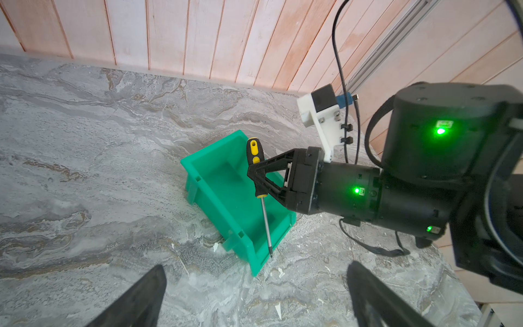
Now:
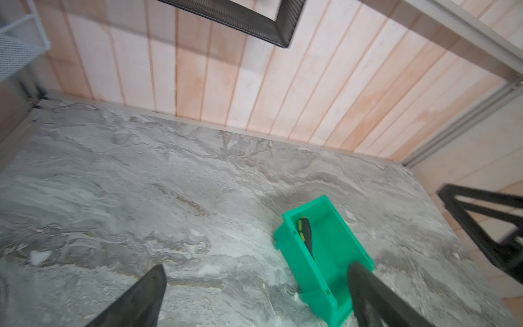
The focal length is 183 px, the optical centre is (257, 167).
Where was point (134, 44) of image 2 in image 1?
out of view
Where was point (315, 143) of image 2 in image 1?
[243, 82]
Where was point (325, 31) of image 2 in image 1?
out of view
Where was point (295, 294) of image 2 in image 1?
[214, 245]
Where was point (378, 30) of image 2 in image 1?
out of view
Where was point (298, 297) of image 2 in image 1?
[219, 246]
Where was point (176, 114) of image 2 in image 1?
[23, 48]
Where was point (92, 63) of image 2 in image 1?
out of view
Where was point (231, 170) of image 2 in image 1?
[122, 119]
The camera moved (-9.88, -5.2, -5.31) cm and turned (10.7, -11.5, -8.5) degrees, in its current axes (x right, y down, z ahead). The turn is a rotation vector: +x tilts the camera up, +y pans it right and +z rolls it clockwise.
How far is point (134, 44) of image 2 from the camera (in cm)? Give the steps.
Match in image 1: out of view, so can't triangulate
Depth by eye ≈ 37.3 cm
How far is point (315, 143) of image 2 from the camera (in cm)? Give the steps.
Match in image 1: (243, 82)
Lens distortion: small, but non-square pixels can throw off triangulation
Depth by eye ≈ 64.5 cm
